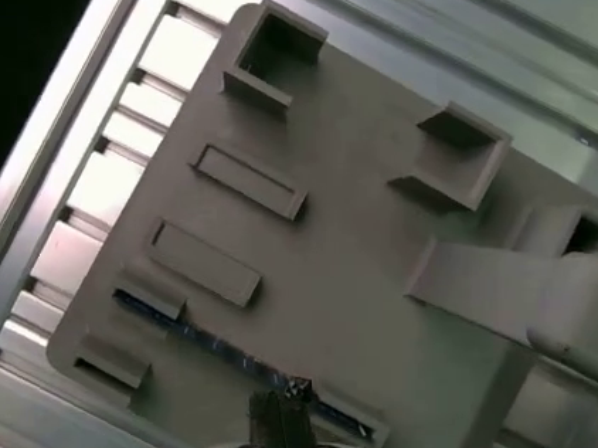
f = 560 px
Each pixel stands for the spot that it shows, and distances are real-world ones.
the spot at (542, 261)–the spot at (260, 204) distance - 134 millimetres.
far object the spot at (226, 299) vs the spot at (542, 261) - The spot at (226, 299).
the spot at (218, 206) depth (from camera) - 276 millimetres.
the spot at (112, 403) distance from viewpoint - 277 millimetres.
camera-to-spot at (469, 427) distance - 295 millimetres.
